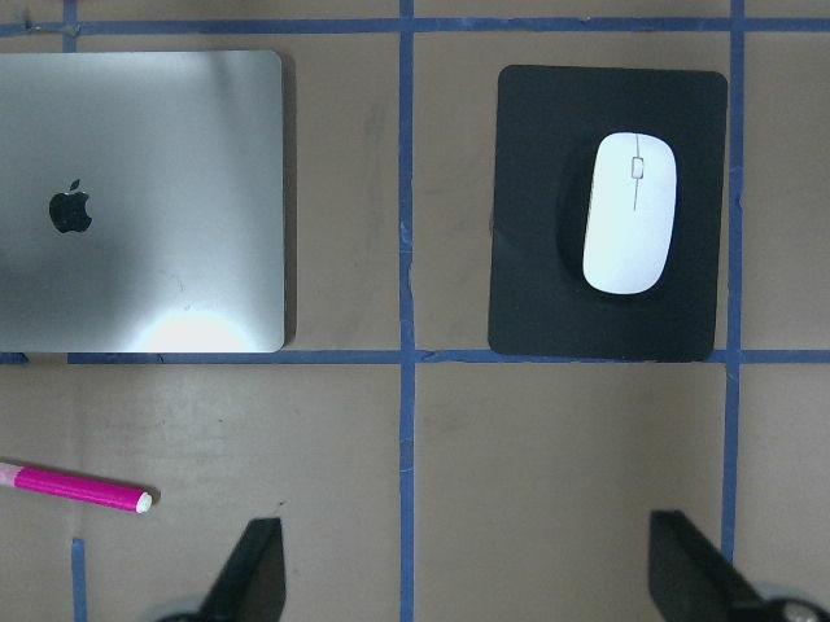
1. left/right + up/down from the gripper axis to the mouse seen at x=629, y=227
5.2in to the right / 3.4in up
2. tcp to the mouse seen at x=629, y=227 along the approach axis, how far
approx. 10.4in
